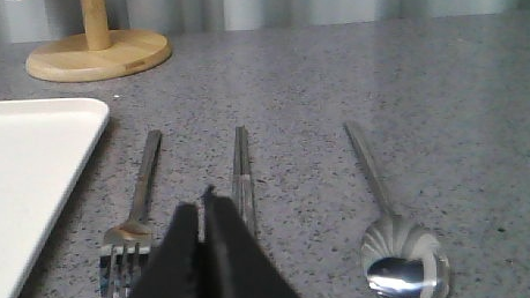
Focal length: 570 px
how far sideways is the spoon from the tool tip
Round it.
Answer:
Right by 0.09 m.
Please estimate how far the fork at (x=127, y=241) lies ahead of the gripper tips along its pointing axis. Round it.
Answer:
0.12 m.
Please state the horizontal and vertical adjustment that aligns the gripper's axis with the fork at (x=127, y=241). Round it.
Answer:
Left by 0.04 m and down by 0.09 m.
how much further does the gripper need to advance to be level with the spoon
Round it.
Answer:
0.11 m.
